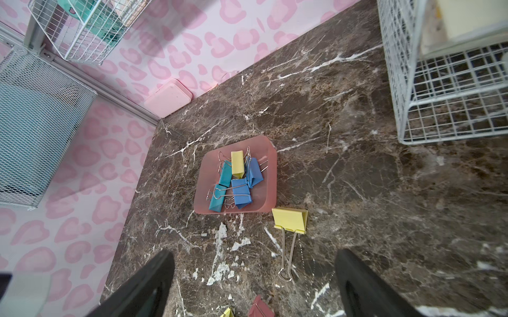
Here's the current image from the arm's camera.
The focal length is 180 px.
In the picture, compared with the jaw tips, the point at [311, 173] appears higher.
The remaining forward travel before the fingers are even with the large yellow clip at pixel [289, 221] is 14.1 cm.
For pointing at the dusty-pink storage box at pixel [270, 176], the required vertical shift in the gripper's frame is down.
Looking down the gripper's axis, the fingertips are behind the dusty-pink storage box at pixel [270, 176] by 19.3 cm.
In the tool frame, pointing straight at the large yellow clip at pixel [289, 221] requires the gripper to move down.
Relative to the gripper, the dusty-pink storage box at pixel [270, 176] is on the right.
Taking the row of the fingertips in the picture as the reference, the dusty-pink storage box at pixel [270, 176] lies above it.
